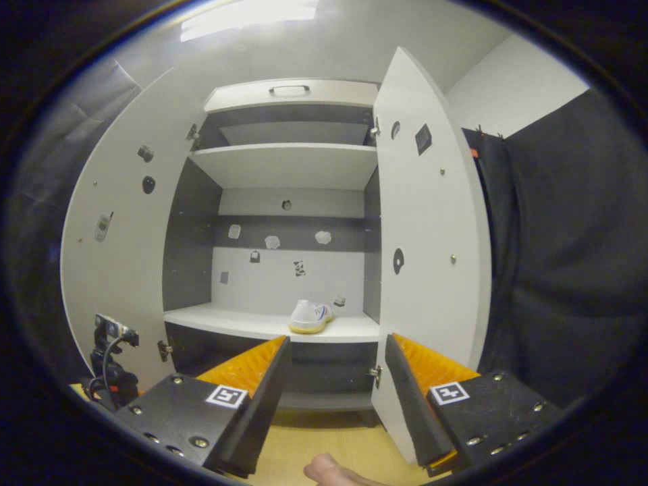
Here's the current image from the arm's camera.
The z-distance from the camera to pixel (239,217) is 68.1 centimetres.
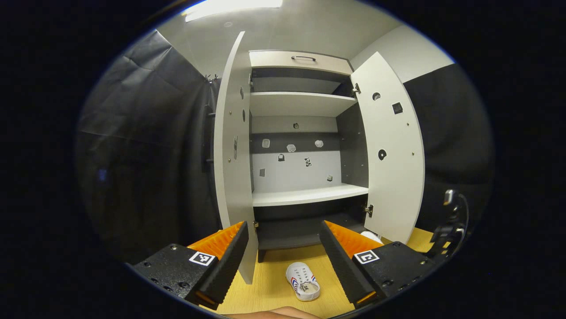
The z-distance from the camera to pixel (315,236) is 45.9 centimetres.
